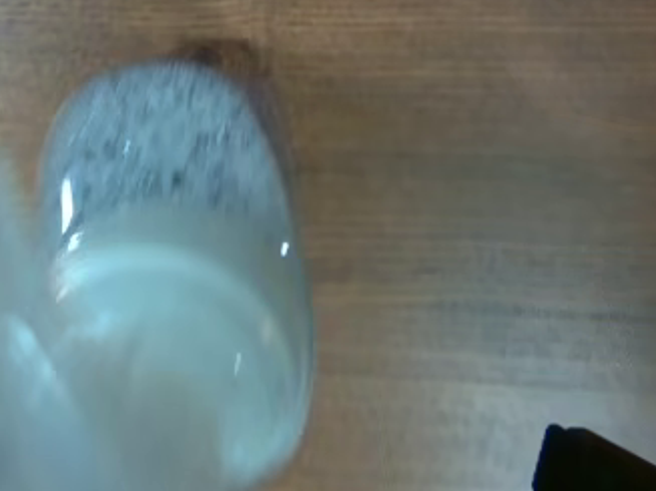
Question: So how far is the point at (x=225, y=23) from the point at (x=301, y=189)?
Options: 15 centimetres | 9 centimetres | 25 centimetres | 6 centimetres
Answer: 6 centimetres

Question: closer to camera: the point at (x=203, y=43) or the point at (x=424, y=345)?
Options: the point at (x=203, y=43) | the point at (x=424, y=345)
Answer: the point at (x=203, y=43)

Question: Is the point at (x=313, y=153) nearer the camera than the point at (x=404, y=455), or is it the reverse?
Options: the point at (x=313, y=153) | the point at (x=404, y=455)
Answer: the point at (x=313, y=153)

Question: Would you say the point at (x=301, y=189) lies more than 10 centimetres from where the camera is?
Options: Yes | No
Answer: Yes

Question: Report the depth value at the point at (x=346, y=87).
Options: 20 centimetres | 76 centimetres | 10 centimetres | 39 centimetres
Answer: 20 centimetres

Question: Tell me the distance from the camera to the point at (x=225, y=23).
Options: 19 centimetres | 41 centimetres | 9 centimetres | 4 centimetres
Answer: 19 centimetres

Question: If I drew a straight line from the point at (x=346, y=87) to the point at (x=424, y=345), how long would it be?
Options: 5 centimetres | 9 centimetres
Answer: 9 centimetres

